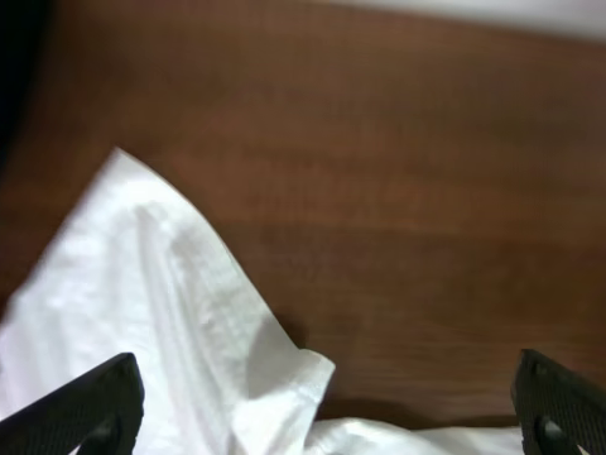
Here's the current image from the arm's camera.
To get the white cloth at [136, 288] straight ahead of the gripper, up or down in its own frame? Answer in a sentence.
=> To aim directly at the white cloth at [136, 288], the end effector must shift, in its own frame, down.
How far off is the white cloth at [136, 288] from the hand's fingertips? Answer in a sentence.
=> Right now, the white cloth at [136, 288] is 158 mm from the gripper tips.
